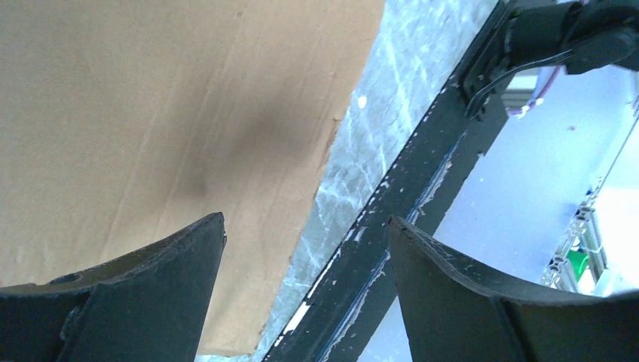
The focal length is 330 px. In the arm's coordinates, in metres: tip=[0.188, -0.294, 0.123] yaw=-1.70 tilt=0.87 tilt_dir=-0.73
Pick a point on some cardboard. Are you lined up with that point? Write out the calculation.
Cardboard: pixel (174, 99)
Going straight down, the gripper lands at: (265, 200)
Gap right in the image ~ -0.044 m
Gap up in the image ~ 0.055 m
Image right, in the arm's axes = (cos(yaw), sin(yaw)) = (cos(-1.70), sin(-1.70)) = (-0.129, -0.992)
Image up, in the arm's axes = (-sin(yaw), cos(yaw)) = (0.992, -0.129)
Move = gap right * image right + gap up * image up = -0.044 * (-0.129, -0.992) + 0.055 * (0.992, -0.129) = (0.060, 0.037) m
New position = tip + move = (0.188, -0.294) + (0.060, 0.037) = (0.248, -0.257) m
Length of the move = sqrt(0.060**2 + 0.037**2) = 0.070 m
Lined up (within 0.02 m)? 0.070 >= 0.02, so no
